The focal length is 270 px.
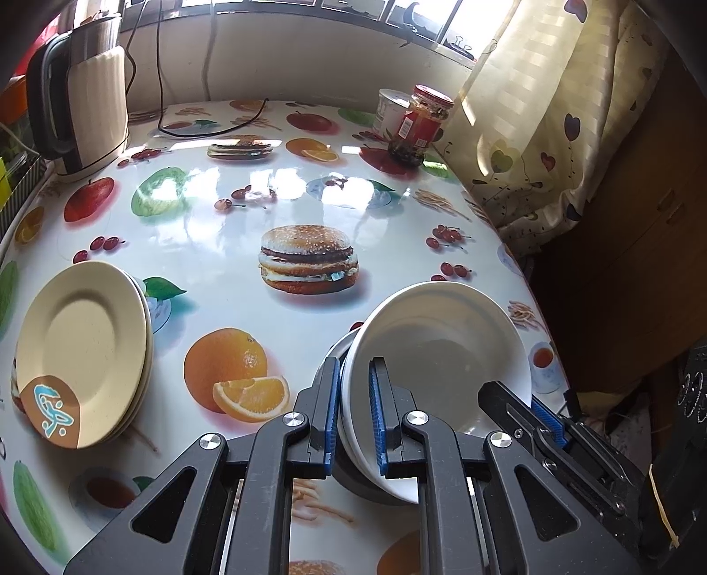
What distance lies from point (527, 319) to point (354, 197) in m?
0.271

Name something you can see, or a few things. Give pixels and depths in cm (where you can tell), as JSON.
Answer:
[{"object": "white tub", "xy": [389, 111], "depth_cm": 38.5}, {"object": "curtain", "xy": [553, 111]}, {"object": "red-lidded jar", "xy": [422, 124], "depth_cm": 33.5}, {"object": "electric kettle", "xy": [84, 93]}, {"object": "white bowl", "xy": [442, 345], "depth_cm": 14.9}]

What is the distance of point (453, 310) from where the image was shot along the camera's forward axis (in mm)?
143

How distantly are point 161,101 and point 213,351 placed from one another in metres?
0.520

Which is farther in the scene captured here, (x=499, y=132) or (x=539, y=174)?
(x=539, y=174)

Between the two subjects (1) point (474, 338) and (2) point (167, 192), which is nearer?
(1) point (474, 338)

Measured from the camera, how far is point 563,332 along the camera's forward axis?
758 millimetres

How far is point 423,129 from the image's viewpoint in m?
0.343

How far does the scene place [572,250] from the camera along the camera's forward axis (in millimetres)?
663

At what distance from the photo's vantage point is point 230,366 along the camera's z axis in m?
0.179

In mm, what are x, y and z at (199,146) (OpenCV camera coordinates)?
(-214, -211, 294)

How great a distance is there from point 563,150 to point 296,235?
629 mm

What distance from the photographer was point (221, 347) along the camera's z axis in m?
0.183

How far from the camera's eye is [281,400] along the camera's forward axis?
178mm

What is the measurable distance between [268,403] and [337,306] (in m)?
0.099

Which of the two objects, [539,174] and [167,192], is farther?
[539,174]

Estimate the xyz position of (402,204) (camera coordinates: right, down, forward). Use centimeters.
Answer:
(6.7, -12.1, 33.8)

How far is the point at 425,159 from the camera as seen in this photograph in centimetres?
44.4
